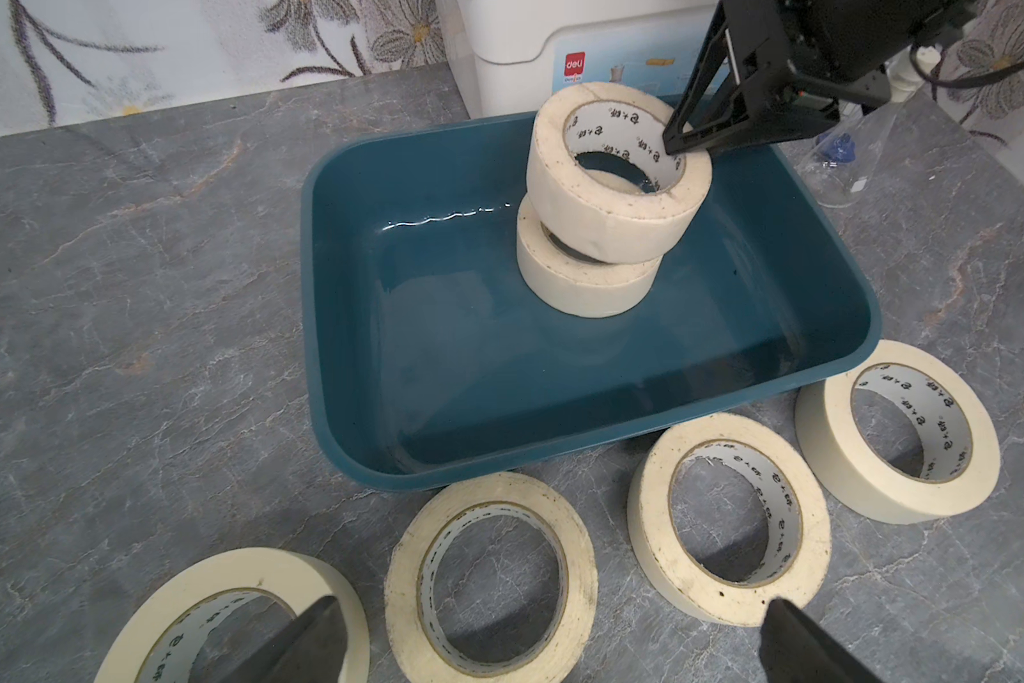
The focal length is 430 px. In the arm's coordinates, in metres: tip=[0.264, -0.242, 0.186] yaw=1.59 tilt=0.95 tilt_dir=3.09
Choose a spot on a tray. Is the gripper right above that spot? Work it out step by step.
Tray: pixel (488, 372)
Where the gripper would land: (521, 616)
Gap right in the picture ≈ -0.028 m
Gap up in the picture ≈ 0.149 m
Picture right, in the arm's axes = (cos(yaw), sin(yaw)) = (cos(1.59), sin(1.59)) = (-0.019, 1.000)
Picture up, in the arm's axes = (-sin(yaw), cos(yaw)) = (-1.000, -0.019)
Move = gap right × picture right + gap up × picture up = -0.028 × (-0.019, 1.000) + 0.149 × (-1.000, -0.019) = (-0.148, -0.031) m
New position = tip + move = (0.264, -0.242) + (-0.148, -0.031) = (0.116, -0.273) m
Distance to move = √((-0.148)² + (-0.031)²) = 0.151 m
Lined up (within 0.02 m)? 0.151 ≥ 0.02, so no
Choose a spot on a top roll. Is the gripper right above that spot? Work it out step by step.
Top roll: pixel (607, 200)
Where the gripper would land: (521, 616)
Gap right in the picture ≈ 0.044 m
Gap up in the picture ≈ 0.212 m
Picture right, in the arm's axes = (cos(yaw), sin(yaw)) = (cos(1.59), sin(1.59)) = (-0.019, 1.000)
Picture up, in the arm's axes = (-sin(yaw), cos(yaw)) = (-1.000, -0.019)
Move = gap right × picture right + gap up × picture up = 0.044 × (-0.019, 1.000) + 0.212 × (-1.000, -0.019) = (-0.213, 0.040) m
New position = tip + move = (0.264, -0.242) + (-0.213, 0.040) = (0.051, -0.202) m
Distance to move = √((-0.213)² + 0.040²) = 0.217 m
Lined up (within 0.02 m)? 0.217 ≥ 0.02, so no
